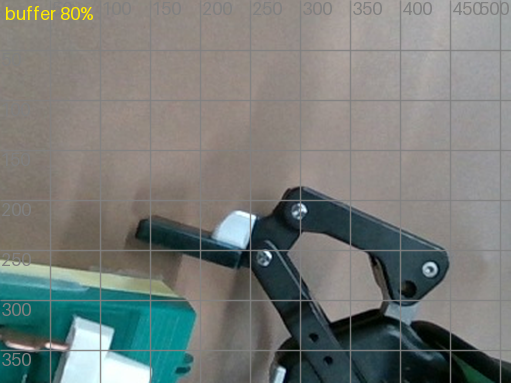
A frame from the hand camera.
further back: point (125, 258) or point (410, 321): point (125, 258)
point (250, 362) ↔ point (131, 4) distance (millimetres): 160
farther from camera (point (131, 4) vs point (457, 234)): point (457, 234)
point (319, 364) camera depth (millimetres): 171
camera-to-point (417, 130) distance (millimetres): 283
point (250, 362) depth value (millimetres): 250
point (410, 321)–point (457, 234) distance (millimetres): 160
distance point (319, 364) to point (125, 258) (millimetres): 81
